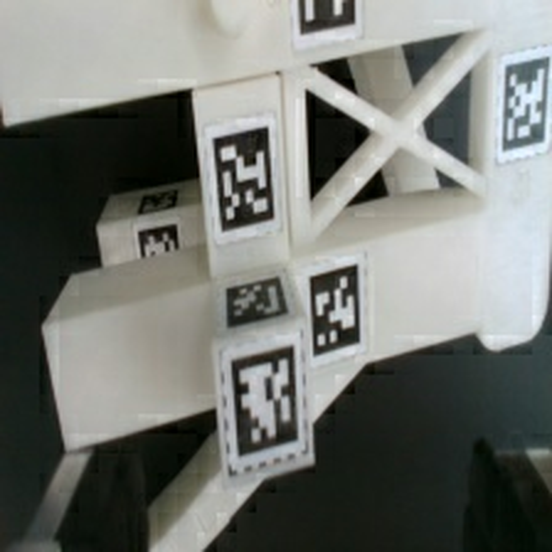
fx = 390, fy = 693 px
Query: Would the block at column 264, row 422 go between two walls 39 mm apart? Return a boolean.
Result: True
